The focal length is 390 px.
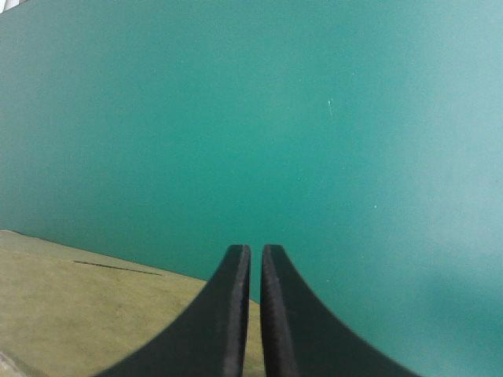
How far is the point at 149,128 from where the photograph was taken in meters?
0.363

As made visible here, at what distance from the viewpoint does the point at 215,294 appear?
0.288ft

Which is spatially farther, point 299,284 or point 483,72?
point 483,72

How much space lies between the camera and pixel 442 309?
194 mm

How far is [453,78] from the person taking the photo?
21.5 cm

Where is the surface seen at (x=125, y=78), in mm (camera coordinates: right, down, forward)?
(-130, -95, 404)

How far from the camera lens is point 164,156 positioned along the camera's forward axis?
34.3 cm

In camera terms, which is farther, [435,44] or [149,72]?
[149,72]

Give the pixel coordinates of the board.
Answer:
[95,313]

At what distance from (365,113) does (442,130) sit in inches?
1.81

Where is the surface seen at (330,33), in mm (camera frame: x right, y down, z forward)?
(55, -95, 269)

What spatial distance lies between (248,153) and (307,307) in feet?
0.689

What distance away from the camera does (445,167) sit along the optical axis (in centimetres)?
20.8

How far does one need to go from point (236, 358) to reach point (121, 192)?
12.72 inches

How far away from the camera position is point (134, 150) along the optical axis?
369 mm

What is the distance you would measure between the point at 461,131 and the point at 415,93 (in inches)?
1.35

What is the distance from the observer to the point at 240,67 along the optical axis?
312 mm

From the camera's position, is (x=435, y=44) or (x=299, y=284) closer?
(x=299, y=284)
